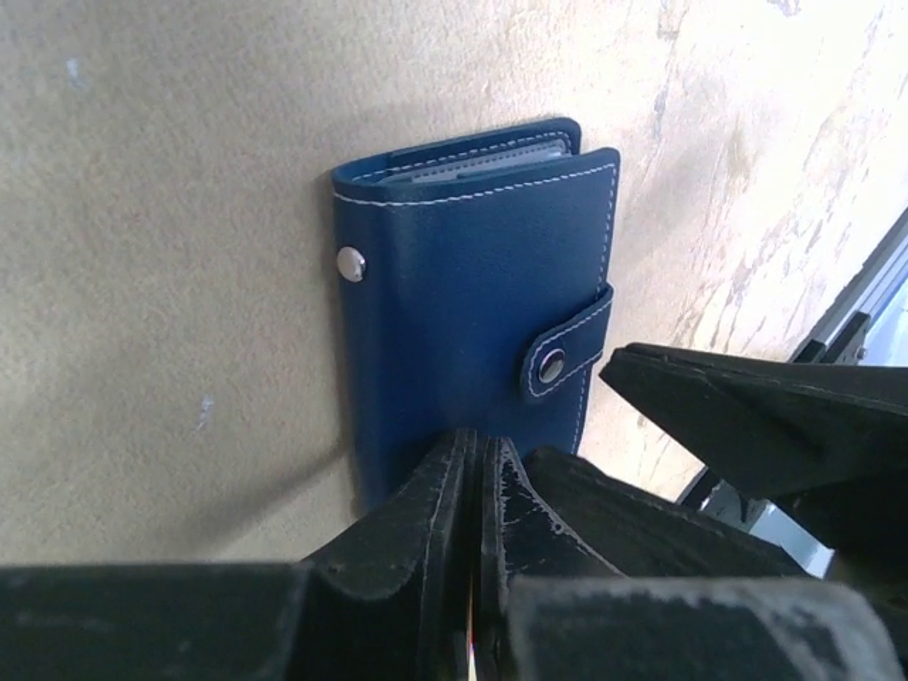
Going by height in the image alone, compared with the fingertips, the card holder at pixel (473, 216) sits higher.
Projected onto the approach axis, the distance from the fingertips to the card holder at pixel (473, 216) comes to 2 cm.
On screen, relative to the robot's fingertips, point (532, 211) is higher.
